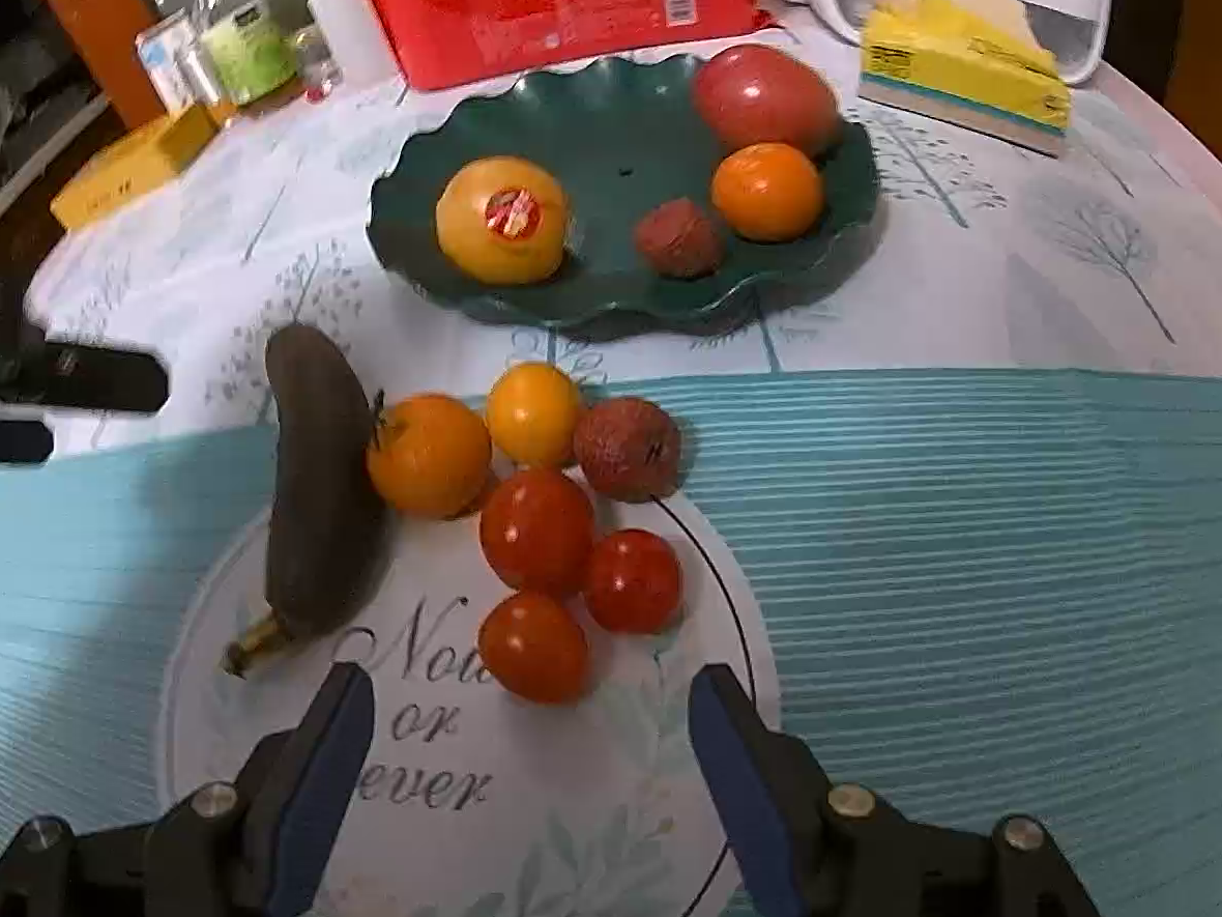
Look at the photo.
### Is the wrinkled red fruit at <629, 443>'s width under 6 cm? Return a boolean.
True

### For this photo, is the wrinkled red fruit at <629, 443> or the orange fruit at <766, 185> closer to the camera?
The wrinkled red fruit

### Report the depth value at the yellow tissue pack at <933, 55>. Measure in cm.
23.8 cm

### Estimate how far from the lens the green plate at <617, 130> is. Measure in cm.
30.1 cm

